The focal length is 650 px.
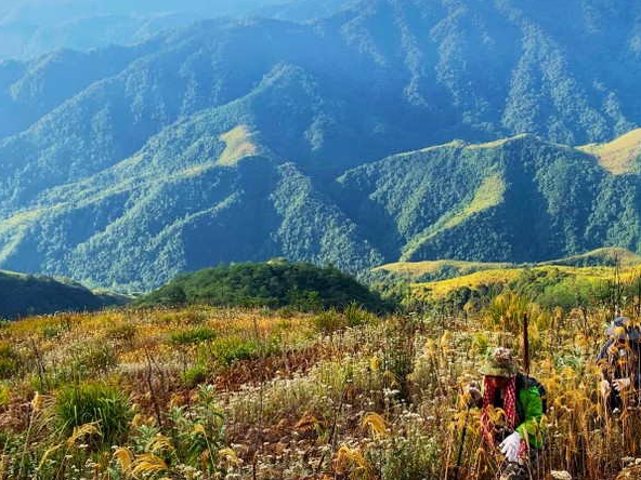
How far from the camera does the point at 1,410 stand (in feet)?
26.1

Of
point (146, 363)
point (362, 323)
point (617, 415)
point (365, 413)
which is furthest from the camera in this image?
point (362, 323)

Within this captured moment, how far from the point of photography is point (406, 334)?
8782mm

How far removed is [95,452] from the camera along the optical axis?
6.30 meters

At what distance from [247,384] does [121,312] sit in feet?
46.7

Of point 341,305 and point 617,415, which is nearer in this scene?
point 617,415

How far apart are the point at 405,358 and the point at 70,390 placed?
3.56 metres

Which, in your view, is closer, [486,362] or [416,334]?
[486,362]

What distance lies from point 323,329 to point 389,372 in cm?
632

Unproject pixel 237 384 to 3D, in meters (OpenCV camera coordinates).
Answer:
(-1.03, 1.81, 8.39)

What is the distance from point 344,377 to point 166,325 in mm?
10195

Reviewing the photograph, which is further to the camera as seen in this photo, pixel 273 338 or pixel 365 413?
pixel 273 338

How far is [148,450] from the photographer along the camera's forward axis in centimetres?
481

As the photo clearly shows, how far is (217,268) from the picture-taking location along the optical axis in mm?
53730

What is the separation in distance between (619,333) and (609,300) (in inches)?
183

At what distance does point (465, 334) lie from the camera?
8.35 metres

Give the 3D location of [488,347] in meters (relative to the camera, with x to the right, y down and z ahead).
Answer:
(1.88, 1.20, 7.27)

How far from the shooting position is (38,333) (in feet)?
53.4

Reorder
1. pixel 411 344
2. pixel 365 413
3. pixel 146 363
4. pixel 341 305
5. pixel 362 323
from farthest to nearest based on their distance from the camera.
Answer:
1. pixel 341 305
2. pixel 362 323
3. pixel 146 363
4. pixel 411 344
5. pixel 365 413

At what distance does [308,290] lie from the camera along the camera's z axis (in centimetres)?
4327

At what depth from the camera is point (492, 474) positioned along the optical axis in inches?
167

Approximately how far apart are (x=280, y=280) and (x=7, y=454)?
135 ft

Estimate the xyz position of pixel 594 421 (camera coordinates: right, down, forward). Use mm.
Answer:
(1933, 1276, 4576)
